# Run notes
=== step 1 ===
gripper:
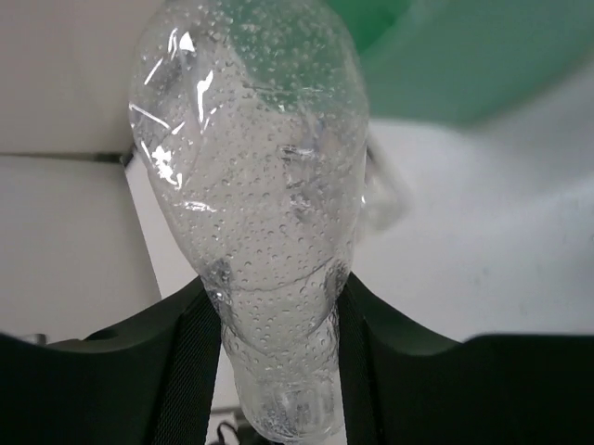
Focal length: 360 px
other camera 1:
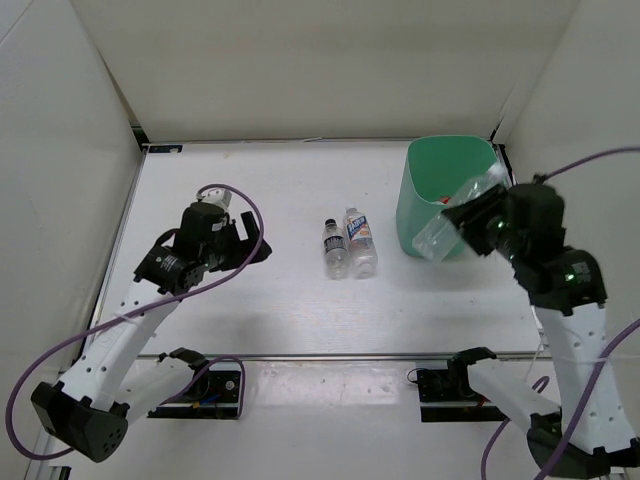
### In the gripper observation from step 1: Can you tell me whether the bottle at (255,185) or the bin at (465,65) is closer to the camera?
bottle

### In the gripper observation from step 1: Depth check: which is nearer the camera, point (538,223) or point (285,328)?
point (285,328)

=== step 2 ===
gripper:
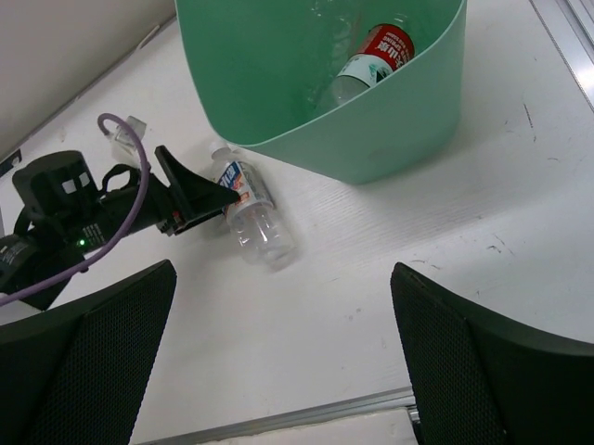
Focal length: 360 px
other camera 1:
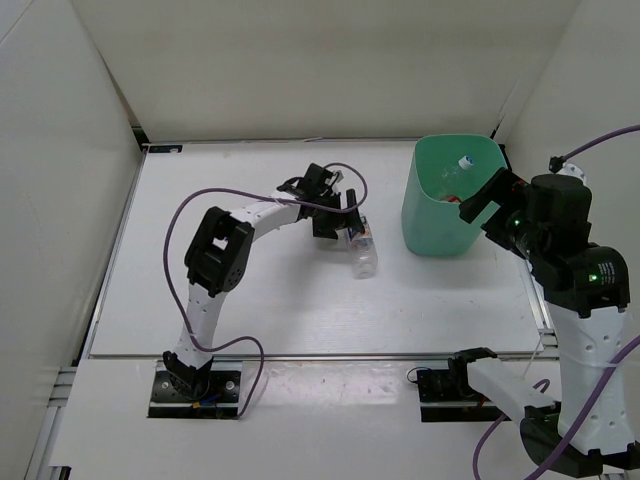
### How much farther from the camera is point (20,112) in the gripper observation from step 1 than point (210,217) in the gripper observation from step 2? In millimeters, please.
199

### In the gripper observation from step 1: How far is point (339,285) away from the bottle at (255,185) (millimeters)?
44

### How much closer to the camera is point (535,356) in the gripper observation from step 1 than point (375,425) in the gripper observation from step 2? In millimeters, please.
432

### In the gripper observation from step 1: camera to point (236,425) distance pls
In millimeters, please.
689

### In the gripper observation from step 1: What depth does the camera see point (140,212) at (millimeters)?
957

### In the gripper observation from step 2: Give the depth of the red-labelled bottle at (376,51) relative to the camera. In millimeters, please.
401

